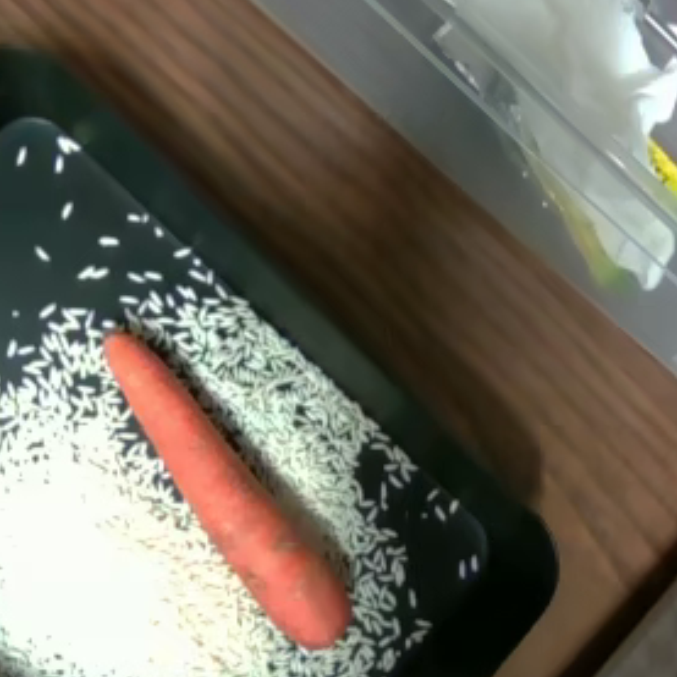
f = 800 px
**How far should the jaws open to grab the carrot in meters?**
about 0.023m

